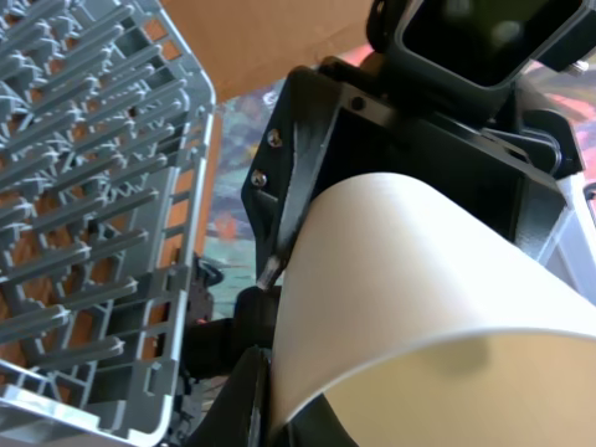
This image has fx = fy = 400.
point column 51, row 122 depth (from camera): 36.8 cm
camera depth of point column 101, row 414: 32.2 cm
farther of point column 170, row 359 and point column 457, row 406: Point column 170, row 359
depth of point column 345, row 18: 69.5 cm
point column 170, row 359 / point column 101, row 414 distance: 7.4 cm
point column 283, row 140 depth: 14.1 cm
